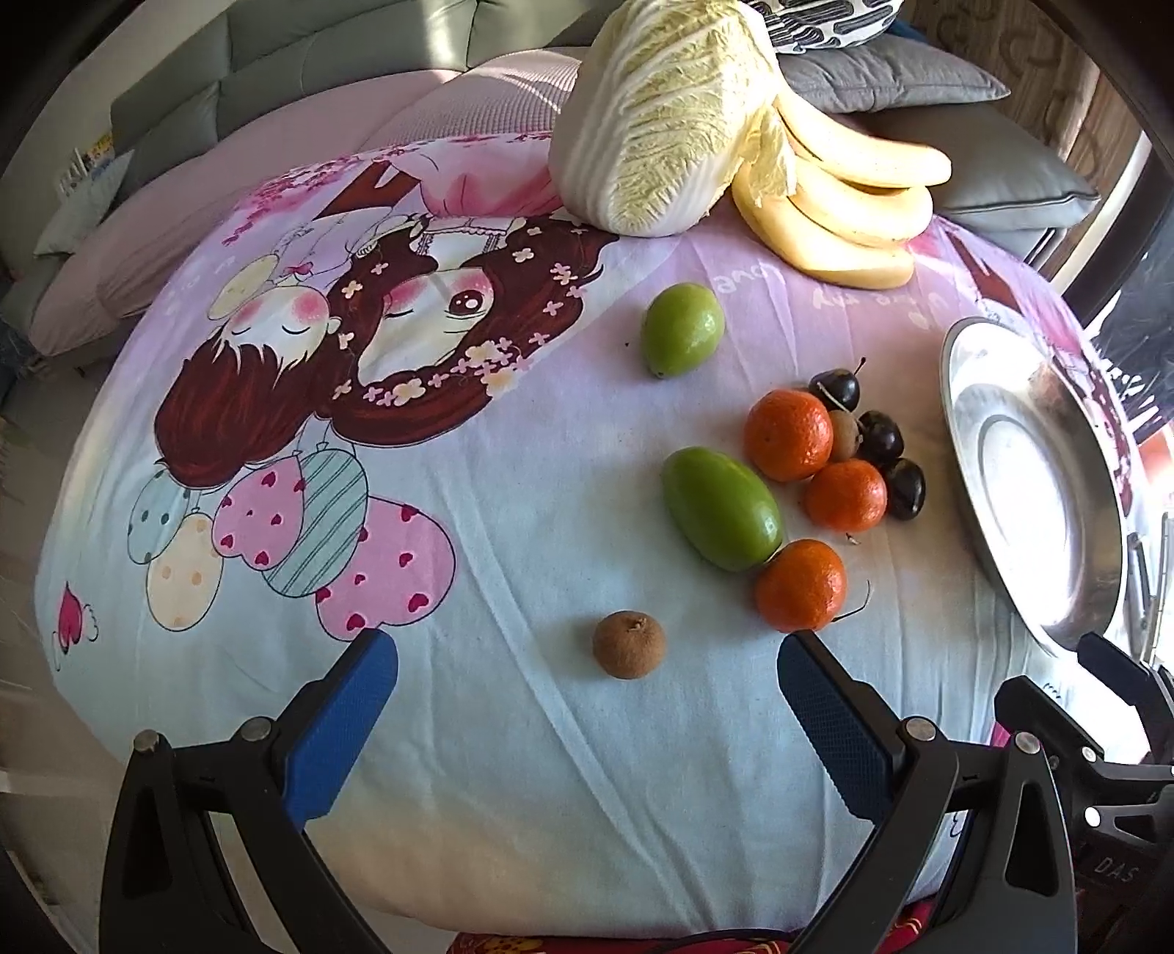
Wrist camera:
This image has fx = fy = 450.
Compare the true physical dimensions of the long green fruit at (x=721, y=508) and the small brown fruit at (x=629, y=644). Which is smaller?
1: the small brown fruit 2: the long green fruit

1: the small brown fruit

If the small brown fruit at (x=629, y=644) marks the destination, how far should the long green fruit at (x=721, y=508) travel left/right, up/down and forward/back as the camera sees it?
1: left by 3.5 cm, down by 4.6 cm, back by 1.2 cm 2: right by 3.5 cm, down by 4.6 cm, back by 1.2 cm 3: right by 3.5 cm, up by 4.6 cm, back by 1.2 cm 4: left by 3.5 cm, up by 4.6 cm, back by 1.2 cm

1: left by 3.5 cm, down by 4.6 cm, back by 1.2 cm

The spot occupied by the rounder green fruit at (x=681, y=329) is where the small brown fruit at (x=629, y=644) needs to end up; what move in the camera's left/right, up/down and forward/back directions gets it there?
1: right by 2.9 cm, down by 12.8 cm, forward by 4.5 cm 2: left by 2.9 cm, up by 12.8 cm, forward by 4.5 cm 3: left by 2.9 cm, down by 12.8 cm, forward by 4.5 cm 4: right by 2.9 cm, up by 12.8 cm, forward by 4.5 cm

4: right by 2.9 cm, up by 12.8 cm, forward by 4.5 cm

